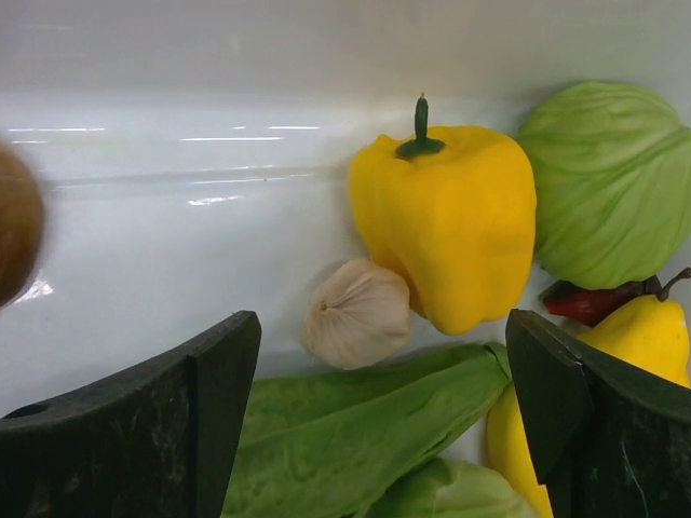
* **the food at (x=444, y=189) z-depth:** 17.3 centimetres
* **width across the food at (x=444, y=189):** 9.2 centimetres
